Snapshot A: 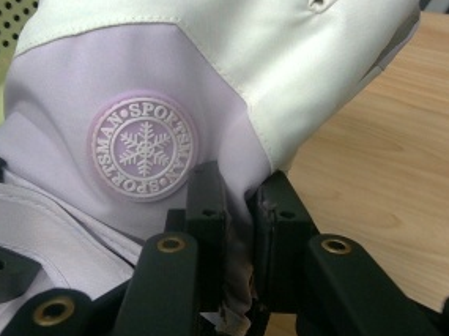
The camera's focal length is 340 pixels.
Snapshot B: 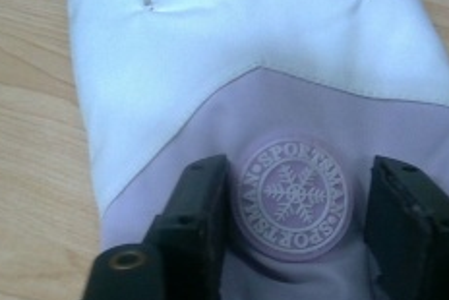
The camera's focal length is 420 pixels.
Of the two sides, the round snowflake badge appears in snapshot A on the left.
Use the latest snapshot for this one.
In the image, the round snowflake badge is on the right.
